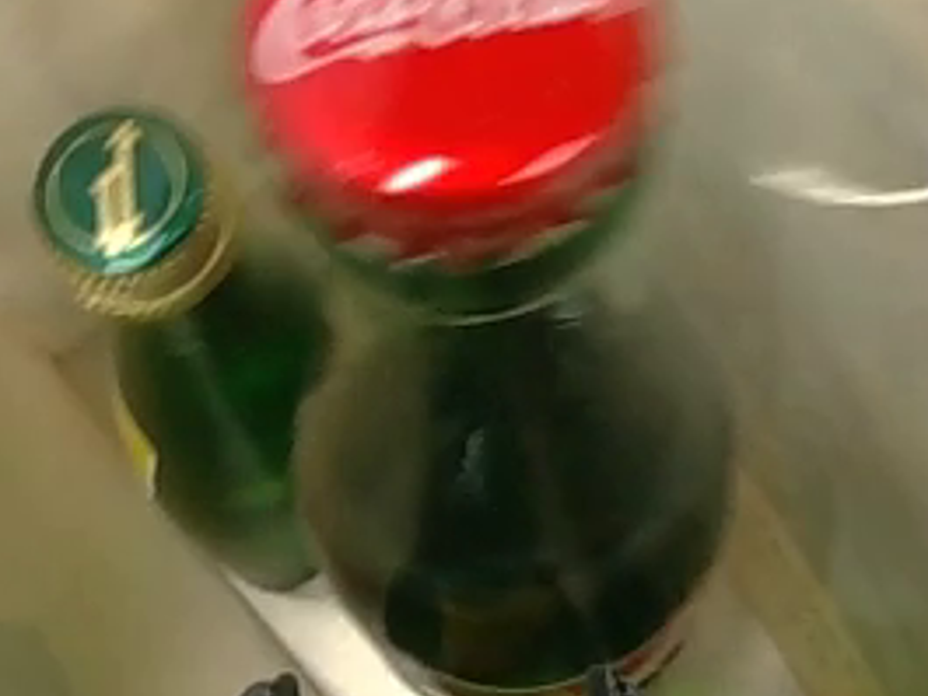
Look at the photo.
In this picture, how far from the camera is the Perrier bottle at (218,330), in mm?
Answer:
216 mm
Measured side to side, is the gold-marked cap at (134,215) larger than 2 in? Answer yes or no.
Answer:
No
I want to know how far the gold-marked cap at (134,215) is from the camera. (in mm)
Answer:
187 mm
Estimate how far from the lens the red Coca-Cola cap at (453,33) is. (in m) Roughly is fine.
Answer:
0.08 m
